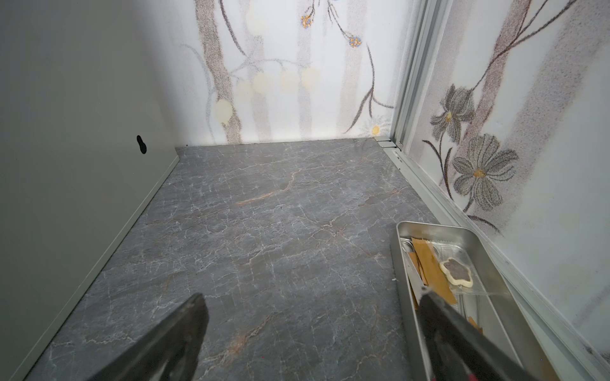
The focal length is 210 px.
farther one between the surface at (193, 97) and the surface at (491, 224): The surface at (193, 97)
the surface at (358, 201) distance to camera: 31.6 centimetres
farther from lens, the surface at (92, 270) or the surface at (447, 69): The surface at (447, 69)
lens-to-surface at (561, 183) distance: 23.3 centimetres
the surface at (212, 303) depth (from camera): 20.2 centimetres
